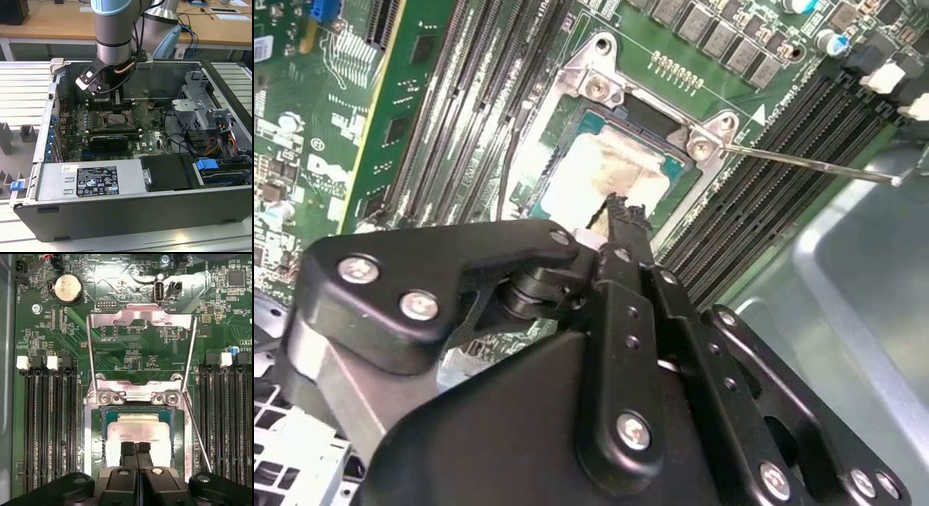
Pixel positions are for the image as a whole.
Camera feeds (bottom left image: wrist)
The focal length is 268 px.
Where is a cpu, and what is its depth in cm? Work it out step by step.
Position in the image: (140, 427)
Endpoints: (106, 439), (170, 440)
Size in the image = √((170 − 106)² + (440 − 439)²) = 64 px
Actual size ≈ 4.3 cm
Depth = focal length × actual size / size in the image = 268 × 4.3 / 64 = 18.0 cm
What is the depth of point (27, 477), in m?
0.187
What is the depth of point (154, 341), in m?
0.193
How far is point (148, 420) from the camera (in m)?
0.181
